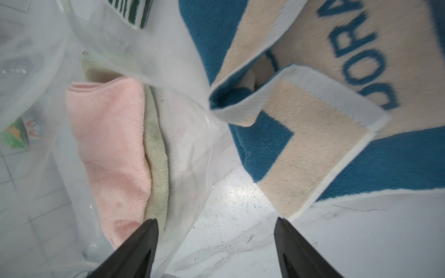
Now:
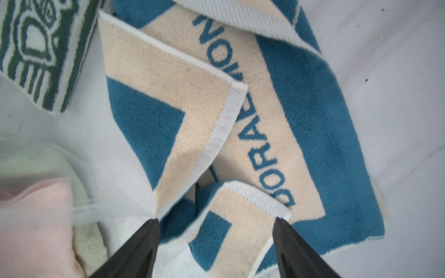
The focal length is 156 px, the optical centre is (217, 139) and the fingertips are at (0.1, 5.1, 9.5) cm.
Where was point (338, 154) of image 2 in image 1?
out of view
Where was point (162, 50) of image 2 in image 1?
out of view
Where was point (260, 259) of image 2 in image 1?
[329, 180]
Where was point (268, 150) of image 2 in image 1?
[363, 22]
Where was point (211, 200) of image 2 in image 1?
[267, 93]
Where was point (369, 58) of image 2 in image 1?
out of view
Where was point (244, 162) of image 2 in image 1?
[322, 49]
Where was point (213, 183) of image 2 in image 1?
[272, 74]
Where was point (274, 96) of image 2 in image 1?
out of view
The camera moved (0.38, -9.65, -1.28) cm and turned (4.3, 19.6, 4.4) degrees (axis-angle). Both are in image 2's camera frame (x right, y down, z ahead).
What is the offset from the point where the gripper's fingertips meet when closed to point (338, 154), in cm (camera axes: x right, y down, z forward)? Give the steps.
Match in image 1: out of view, so can't triangulate
Depth by eye ≈ 16.8 cm
Right of the camera = (x - centre x) * depth / focal length = (338 - 217) * 16.8 / 156 = 13.0 cm
Down from the camera = (y - centre y) * depth / focal length = (154 - 139) * 16.8 / 156 = 1.6 cm
From the fingertips = (right, down, depth) - fingertips = (13.0, 1.6, 16.8) - (0.1, 5.1, 9.5) = (12.9, -3.5, 7.3) cm
Between the fingers? no
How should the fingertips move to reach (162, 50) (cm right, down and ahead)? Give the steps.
Match in image 1: out of view, so can't triangulate
Depth by eye ≈ 16.0 cm
Right of the camera ≈ -5.7 cm
Down from the camera ≈ -8.5 cm
From the fingertips = (right, down, depth) - fingertips = (-5.7, -8.5, 16.0) - (0.1, 5.1, 9.5) = (-5.8, -13.6, 6.5) cm
Between the fingers? no
